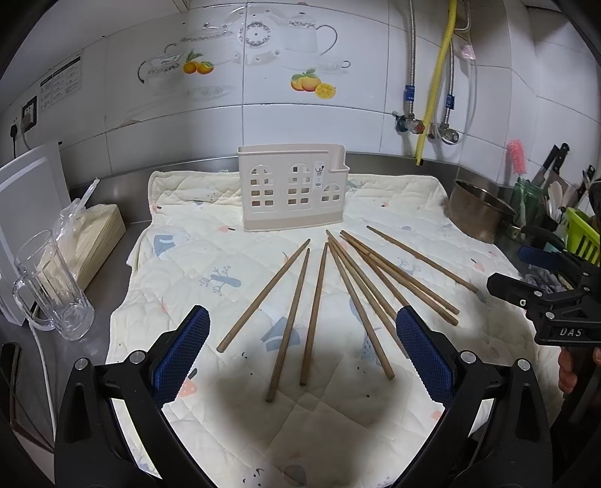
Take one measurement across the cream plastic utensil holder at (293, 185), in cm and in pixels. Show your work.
Real size ~ 18.5 cm
Opposite edges: (241, 189), (346, 183)
Size in pixels = sqrt((346 - 241)**2 + (189 - 183)**2) = 105 px
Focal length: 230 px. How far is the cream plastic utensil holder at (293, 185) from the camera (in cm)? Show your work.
Distance = focal length * real size / size in pixels = 230 * 18.5 / 105 = 40.5 cm
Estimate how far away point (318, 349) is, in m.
0.221
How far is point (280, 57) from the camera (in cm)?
36.2
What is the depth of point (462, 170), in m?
0.574
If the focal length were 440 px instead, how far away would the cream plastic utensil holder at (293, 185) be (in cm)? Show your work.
Distance = focal length * real size / size in pixels = 440 * 18.5 / 105 = 77.5 cm
